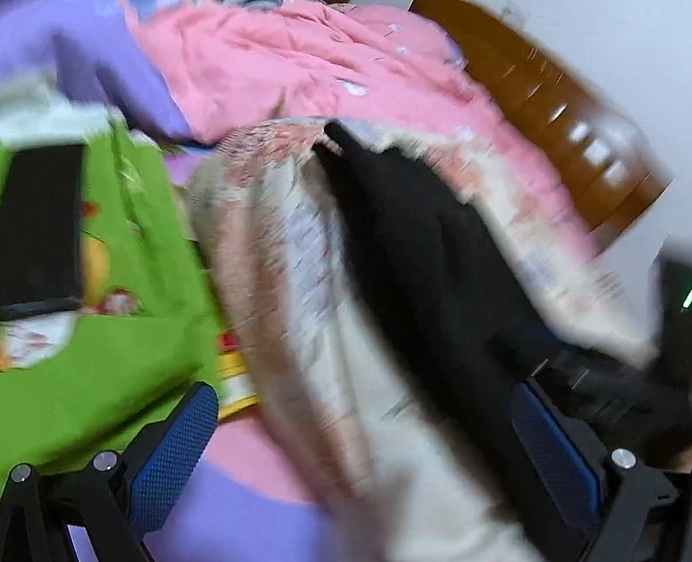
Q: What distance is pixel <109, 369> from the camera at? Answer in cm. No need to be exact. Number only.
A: 13
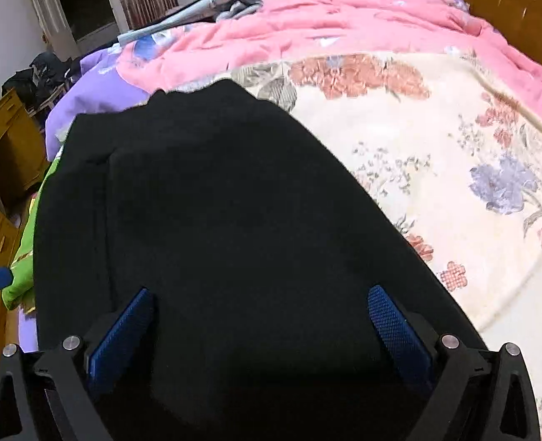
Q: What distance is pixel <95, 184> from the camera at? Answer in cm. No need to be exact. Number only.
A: 12
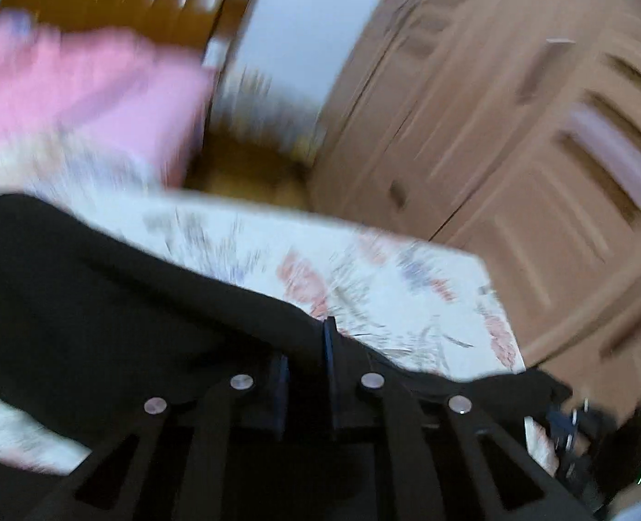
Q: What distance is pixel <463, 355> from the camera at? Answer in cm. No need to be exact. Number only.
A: 37
